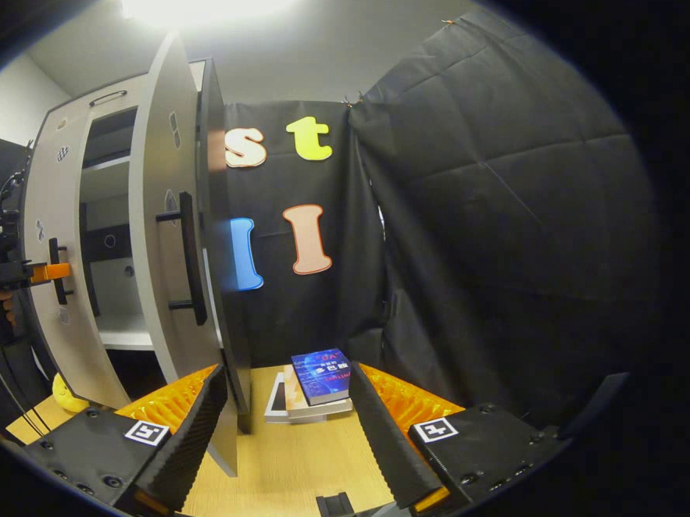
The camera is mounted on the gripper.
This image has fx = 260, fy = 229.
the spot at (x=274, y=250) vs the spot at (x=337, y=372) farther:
spot at (x=274, y=250)
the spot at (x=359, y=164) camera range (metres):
0.853
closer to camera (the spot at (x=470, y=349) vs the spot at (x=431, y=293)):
spot at (x=470, y=349)
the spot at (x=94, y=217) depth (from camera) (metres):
0.417
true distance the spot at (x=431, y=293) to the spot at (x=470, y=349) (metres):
0.216
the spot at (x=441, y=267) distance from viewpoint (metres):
0.646
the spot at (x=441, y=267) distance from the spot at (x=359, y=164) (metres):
0.498
